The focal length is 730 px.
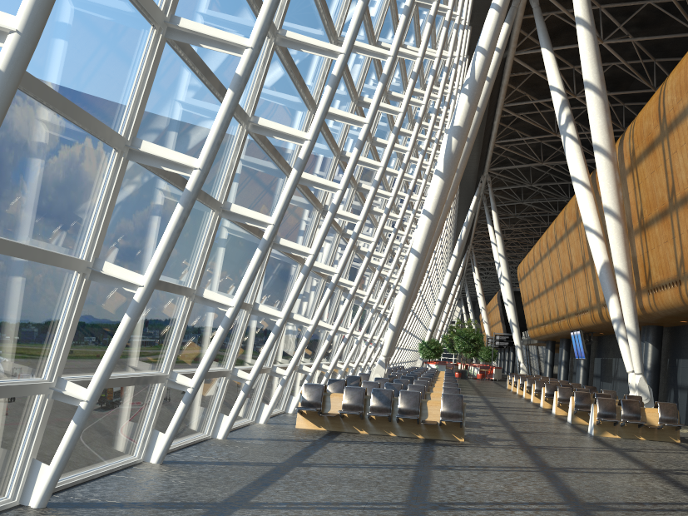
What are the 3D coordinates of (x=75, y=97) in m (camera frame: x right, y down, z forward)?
(-2.05, -1.20, 5.85)

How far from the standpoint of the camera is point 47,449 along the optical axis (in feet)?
22.4

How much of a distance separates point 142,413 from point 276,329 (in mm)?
3282

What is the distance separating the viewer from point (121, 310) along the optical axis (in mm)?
7568

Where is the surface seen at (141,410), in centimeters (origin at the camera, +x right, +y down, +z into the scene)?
(-246, 185, 878)

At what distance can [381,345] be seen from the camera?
30289 millimetres

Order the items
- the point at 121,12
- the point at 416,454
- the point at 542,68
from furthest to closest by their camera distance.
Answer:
1. the point at 542,68
2. the point at 416,454
3. the point at 121,12

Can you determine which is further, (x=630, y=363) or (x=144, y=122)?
(x=630, y=363)

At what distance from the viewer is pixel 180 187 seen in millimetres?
7985

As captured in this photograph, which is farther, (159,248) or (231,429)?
(231,429)

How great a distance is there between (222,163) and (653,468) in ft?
27.0

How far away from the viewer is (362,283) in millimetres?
23619

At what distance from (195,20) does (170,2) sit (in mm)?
715

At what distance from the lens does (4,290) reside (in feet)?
18.3

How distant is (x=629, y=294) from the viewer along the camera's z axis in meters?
20.4

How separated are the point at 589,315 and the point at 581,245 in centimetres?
280

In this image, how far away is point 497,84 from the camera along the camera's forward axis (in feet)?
117

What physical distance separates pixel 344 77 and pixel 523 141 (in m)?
41.9

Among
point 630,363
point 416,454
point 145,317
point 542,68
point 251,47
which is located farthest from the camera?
point 542,68

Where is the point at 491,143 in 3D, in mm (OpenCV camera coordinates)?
(8877, -6806, 45263)

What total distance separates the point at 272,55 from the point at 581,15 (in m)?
13.2

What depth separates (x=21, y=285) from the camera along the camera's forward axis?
5.78 metres
